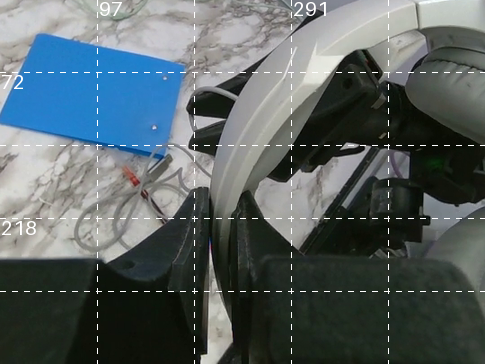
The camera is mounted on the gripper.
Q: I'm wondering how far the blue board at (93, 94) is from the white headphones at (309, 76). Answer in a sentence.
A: It comes to 48.5 centimeters.
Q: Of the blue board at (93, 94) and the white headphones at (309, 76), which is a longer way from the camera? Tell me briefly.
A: Probably the blue board.
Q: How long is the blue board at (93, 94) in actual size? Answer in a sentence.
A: That's around 22.9 centimeters.
